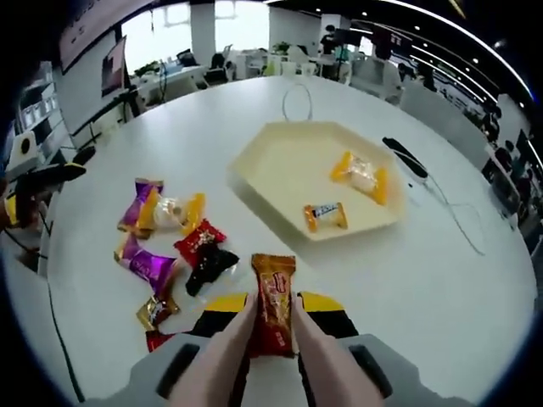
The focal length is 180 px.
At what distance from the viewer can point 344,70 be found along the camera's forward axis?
2678 millimetres

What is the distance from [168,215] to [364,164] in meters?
0.235

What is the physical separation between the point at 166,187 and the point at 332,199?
207mm

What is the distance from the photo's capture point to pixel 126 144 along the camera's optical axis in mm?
298

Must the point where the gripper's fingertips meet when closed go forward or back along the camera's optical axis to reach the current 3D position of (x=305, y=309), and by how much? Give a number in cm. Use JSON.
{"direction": "back", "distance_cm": 4.4}

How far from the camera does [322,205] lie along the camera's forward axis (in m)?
0.185

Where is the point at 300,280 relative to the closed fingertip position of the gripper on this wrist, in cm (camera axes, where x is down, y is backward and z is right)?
(0.4, -1.5, 1.1)

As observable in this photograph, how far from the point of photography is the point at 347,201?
7.49 inches

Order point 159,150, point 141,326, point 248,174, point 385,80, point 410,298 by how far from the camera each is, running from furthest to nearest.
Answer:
point 385,80
point 159,150
point 248,174
point 410,298
point 141,326

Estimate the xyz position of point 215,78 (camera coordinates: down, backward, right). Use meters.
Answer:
(-1.580, -1.638, -0.712)

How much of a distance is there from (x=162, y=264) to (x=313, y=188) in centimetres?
17.4

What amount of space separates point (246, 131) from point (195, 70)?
199.2cm

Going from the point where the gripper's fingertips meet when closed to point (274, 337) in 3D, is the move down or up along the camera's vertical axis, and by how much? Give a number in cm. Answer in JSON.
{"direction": "down", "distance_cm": 3.4}

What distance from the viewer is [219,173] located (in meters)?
0.223

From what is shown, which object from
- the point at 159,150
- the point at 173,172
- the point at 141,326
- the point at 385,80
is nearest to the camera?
the point at 141,326

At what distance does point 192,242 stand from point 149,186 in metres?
0.106

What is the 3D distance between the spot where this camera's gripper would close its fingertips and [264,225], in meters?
0.067

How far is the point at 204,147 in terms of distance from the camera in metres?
0.263

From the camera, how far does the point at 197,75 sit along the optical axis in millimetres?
1582

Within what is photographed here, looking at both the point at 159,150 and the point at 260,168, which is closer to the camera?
the point at 260,168

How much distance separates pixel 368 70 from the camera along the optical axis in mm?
1243

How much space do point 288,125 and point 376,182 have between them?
152 mm

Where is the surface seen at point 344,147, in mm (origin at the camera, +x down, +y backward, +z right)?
(-100, -256, 109)

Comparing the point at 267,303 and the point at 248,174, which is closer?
the point at 267,303

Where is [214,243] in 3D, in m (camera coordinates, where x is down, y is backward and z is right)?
(0.029, -0.149, -0.053)

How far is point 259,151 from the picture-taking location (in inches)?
8.89

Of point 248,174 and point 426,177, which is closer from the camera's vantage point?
point 248,174
